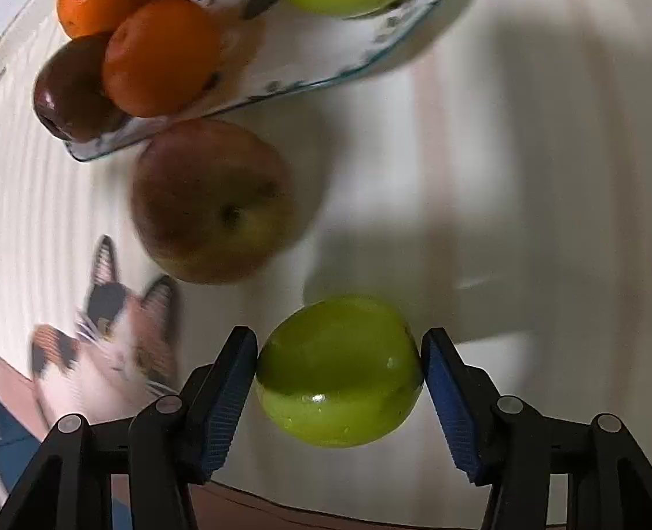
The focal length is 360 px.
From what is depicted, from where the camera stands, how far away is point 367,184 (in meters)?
0.142

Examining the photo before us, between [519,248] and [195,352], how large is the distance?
0.530 feet

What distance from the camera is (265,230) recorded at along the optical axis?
0.122 m

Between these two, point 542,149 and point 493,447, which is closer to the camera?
point 493,447

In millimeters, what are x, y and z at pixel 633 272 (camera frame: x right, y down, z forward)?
(121, 5, 103)

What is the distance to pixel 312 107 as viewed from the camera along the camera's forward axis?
0.149m

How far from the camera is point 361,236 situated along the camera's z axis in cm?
14.4

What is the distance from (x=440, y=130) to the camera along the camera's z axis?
13.0 centimetres

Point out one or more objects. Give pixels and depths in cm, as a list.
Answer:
- reddish apple [213,203]: 10.9 cm
- fruit plate [400,17]: 11.6 cm
- green apple [338,371]: 9.8 cm
- counter [543,174]: 11.6 cm

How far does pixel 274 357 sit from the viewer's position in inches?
4.16

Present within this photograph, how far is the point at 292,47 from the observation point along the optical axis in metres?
0.143

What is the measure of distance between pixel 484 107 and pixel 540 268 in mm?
67

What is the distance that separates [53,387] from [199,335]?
8.83 inches

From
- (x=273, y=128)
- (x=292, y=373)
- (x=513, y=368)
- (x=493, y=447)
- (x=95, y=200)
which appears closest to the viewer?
(x=493, y=447)

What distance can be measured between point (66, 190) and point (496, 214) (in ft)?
0.972

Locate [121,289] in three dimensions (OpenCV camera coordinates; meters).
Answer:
(-0.129, 0.017, 0.200)

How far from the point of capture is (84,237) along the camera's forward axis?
21.7 centimetres

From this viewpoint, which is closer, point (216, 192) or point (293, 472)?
point (216, 192)
